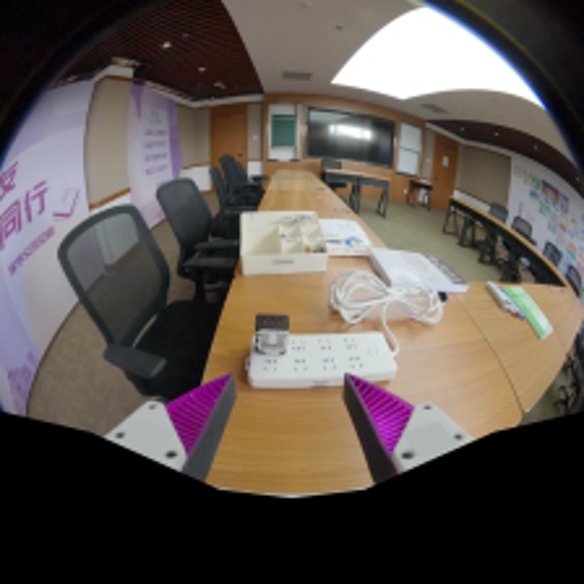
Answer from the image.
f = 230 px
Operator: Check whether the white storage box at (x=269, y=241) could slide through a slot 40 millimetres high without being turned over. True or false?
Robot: false
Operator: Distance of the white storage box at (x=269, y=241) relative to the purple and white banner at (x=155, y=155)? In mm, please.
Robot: 3578 millimetres
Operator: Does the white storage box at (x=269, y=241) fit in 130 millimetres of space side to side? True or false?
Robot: false
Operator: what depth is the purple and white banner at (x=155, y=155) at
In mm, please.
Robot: 2636 millimetres
